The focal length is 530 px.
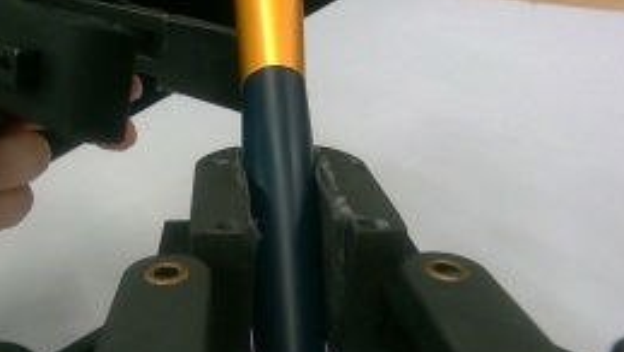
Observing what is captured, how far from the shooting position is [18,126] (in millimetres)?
184

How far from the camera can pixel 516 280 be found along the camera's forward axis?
0.24 metres

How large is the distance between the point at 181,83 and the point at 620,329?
0.604ft

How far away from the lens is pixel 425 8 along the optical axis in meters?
0.49

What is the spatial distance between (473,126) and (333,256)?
0.27m

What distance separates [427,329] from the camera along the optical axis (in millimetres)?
65

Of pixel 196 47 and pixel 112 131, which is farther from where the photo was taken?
pixel 196 47

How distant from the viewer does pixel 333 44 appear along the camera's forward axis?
0.48m

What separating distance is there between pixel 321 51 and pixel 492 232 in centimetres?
26.6

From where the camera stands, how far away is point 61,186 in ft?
1.35

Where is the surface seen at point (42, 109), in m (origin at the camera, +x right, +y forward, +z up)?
(-0.053, 0.098, 0.013)

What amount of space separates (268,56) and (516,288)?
0.562ft

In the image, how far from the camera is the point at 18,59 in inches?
3.69

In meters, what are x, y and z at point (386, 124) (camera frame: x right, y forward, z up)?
(0.048, 0.361, 0.034)

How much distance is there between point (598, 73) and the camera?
0.34 meters

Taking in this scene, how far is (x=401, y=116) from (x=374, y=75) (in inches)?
2.62

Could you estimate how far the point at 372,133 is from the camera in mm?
357

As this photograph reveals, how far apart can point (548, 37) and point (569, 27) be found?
16mm

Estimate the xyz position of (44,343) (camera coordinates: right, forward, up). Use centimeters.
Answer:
(-15.2, 27.5, -9.5)

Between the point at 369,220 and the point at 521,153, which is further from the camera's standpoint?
the point at 521,153

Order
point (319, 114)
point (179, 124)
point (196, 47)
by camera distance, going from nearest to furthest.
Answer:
point (196, 47) → point (319, 114) → point (179, 124)

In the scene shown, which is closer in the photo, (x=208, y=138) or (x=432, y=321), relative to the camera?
(x=432, y=321)

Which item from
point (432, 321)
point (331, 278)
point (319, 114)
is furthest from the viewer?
point (319, 114)
